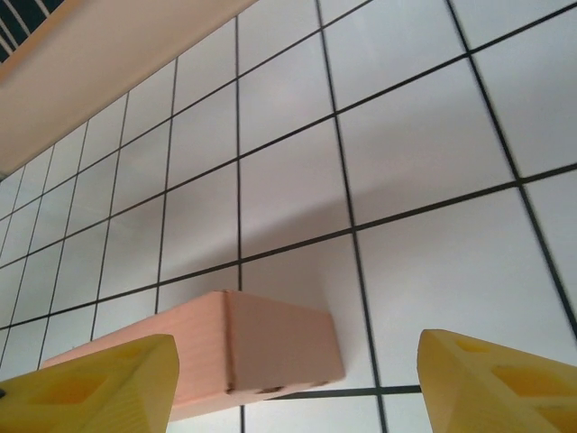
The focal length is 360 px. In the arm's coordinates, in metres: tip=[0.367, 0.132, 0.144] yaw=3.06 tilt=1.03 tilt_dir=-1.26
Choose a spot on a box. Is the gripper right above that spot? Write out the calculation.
Box: pixel (249, 347)
Where the gripper would land: (425, 370)
Gap right in the picture ≈ -0.049 m
Gap up in the picture ≈ 0.008 m
Picture right, in the arm's axes = (cos(yaw), sin(yaw)) = (cos(3.06), sin(3.06)) = (-0.997, 0.082)
Picture up, in the arm's axes = (-sin(yaw), cos(yaw)) = (-0.082, -0.997)
Move = gap right * picture right + gap up * picture up = -0.049 * (-0.997, 0.082) + 0.008 * (-0.082, -0.997) = (0.048, -0.012) m
New position = tip + move = (0.367, 0.132) + (0.048, -0.012) = (0.415, 0.120) m
Distance to move = sqrt(0.048^2 + (-0.012)^2) = 0.049 m
Lined up (within 0.02 m)? 0.049 >= 0.02, so no
